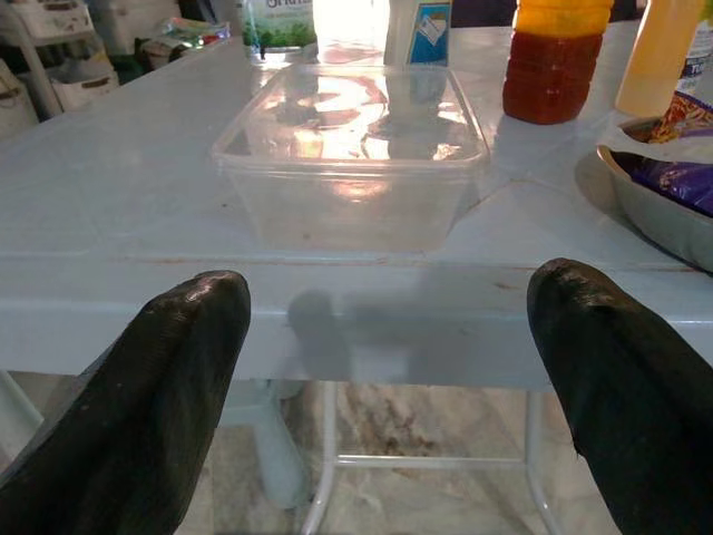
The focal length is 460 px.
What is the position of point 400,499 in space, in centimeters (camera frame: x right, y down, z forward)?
(7.6, 44.2, 85.0)

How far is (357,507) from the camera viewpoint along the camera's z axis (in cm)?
84.2

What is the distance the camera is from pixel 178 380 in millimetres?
66

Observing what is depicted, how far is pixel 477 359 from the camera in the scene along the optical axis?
18.0cm

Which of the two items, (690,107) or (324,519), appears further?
(324,519)

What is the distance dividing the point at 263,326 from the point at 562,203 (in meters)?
0.173

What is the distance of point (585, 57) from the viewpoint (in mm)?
335

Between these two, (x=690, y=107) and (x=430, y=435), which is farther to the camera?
(x=430, y=435)

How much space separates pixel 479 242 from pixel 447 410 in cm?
86.2

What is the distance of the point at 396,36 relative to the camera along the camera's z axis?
338 mm

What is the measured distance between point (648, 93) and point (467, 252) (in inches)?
10.56

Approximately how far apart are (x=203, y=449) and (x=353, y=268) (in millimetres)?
128

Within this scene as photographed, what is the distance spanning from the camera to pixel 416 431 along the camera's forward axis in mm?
960

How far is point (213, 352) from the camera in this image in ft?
0.266

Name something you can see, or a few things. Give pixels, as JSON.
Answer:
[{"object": "clear container", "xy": [351, 151]}]

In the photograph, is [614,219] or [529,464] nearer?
[614,219]

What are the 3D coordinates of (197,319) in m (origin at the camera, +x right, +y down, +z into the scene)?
(-0.027, 0.009, 0.075)

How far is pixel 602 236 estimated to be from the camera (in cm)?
21.7
